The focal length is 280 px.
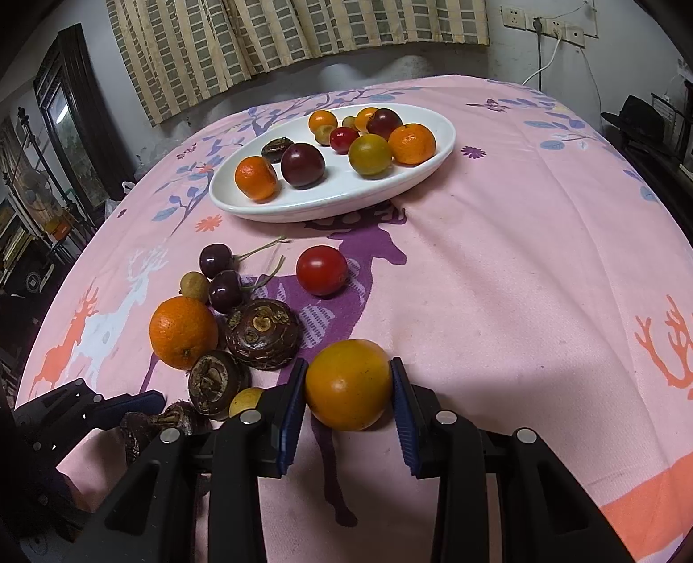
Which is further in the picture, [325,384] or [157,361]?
[157,361]

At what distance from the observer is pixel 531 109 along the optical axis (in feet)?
0.992

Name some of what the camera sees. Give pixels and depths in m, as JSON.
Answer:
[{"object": "white oval plate", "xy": [339, 198], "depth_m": 0.171}, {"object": "smooth orange-yellow fruit", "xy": [347, 385], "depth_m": 0.095}]

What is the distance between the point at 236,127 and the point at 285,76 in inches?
23.03

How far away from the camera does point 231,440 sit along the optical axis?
62 mm

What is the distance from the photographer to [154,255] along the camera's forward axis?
0.258 meters

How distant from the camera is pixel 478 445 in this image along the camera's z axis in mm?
61

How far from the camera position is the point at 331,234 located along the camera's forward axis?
0.203 metres

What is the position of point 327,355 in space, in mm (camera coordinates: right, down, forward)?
(-8, 30, 107)

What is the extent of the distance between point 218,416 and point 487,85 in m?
0.646

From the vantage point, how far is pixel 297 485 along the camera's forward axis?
0.100 meters

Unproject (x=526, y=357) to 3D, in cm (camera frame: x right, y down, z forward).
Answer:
(8.6, 3.5, 10.8)

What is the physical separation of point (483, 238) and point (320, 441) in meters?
0.143

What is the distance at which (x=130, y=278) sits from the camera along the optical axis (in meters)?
0.246

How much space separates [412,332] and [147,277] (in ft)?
0.867

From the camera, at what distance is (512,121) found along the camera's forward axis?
280 mm

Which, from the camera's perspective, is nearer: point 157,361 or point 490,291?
point 490,291

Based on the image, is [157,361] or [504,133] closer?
[157,361]
